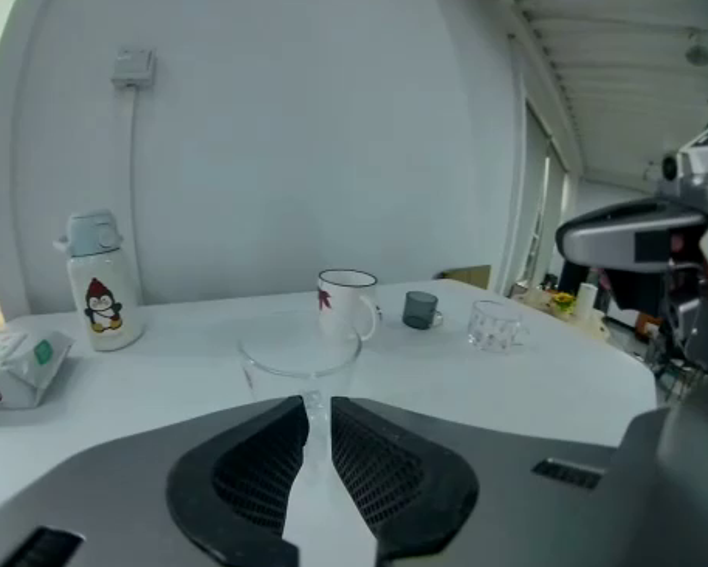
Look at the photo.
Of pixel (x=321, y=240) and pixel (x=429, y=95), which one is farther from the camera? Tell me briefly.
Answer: From the camera's viewpoint, the farther of pixel (x=429, y=95) and pixel (x=321, y=240) is pixel (x=429, y=95).
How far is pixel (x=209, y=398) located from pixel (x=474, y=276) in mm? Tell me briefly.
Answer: The direct distance between pixel (x=209, y=398) and pixel (x=474, y=276) works out to 1322 mm.
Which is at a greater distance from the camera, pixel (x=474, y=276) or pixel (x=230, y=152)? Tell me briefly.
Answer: Of pixel (x=474, y=276) and pixel (x=230, y=152), the one sitting further away is pixel (x=474, y=276).
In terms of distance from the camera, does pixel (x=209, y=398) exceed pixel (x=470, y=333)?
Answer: No
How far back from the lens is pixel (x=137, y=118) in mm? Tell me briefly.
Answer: Looking through the camera, pixel (x=137, y=118) is about 289 mm away.
